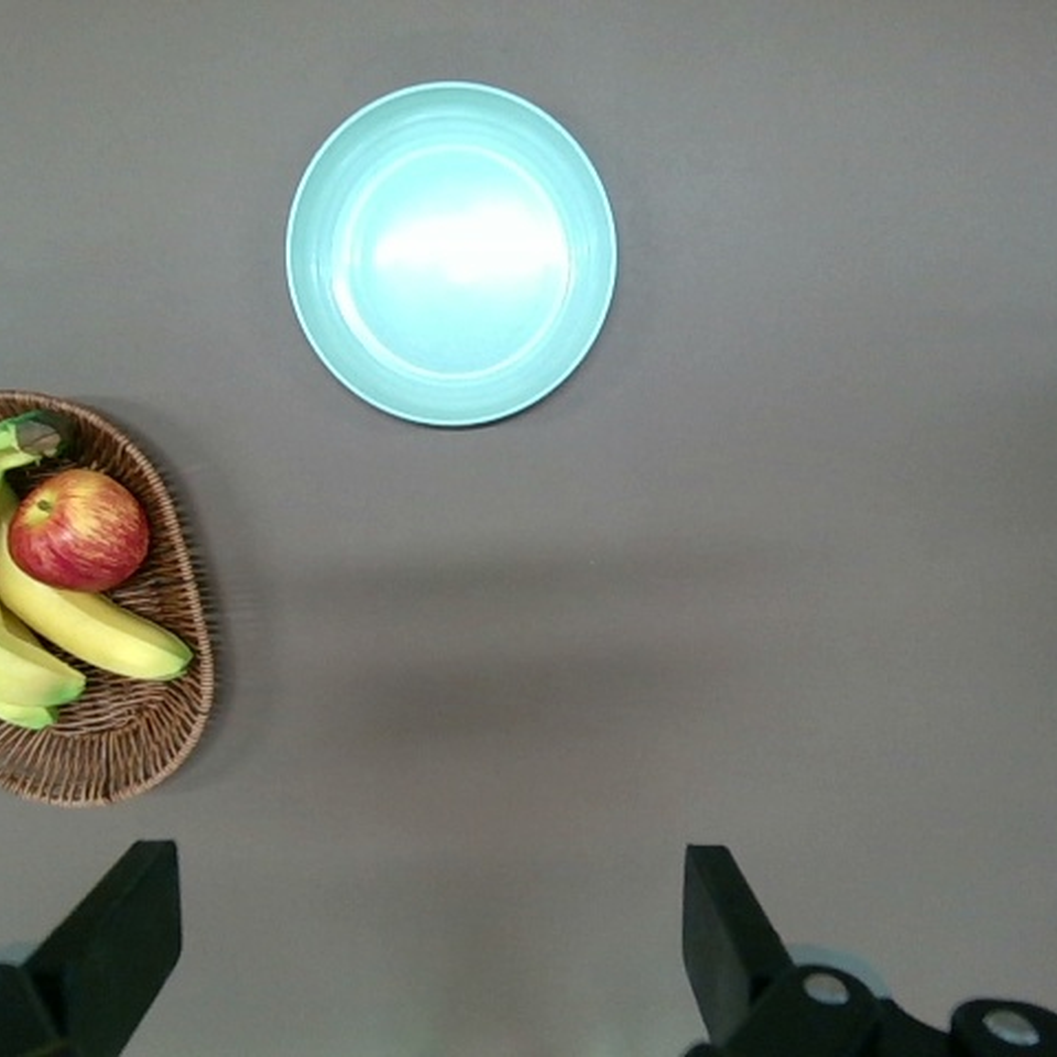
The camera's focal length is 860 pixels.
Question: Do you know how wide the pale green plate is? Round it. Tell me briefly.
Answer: About 20 cm, judging by the image.

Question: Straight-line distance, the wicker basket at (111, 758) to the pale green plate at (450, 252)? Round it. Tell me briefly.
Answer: Best guess: 40 cm.

